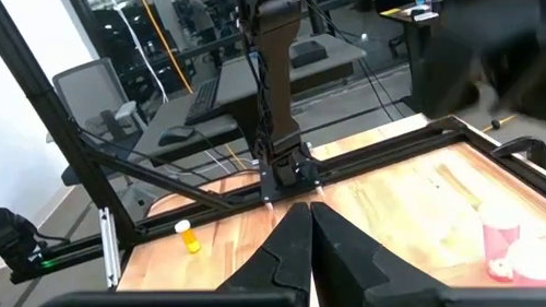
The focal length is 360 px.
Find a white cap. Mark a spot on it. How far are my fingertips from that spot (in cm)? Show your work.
Where the fingertips would meet: at (314, 215), depth ≈ 10.9 cm
White cap: at (536, 258), depth ≈ 20.7 cm
Ahead = object depth - fingertip depth = 20.7 - 10.9 = 9.8 cm
Right of the fingertips ≈ 14.1 cm
Down from the fingertips ≈ 4.3 cm
Distance = √(ahead² + right² + down²) = √(9.8² + 14.1² + 4.3²) = 17.7 cm
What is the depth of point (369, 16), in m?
3.551
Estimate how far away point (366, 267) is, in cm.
6.5
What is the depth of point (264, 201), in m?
0.717
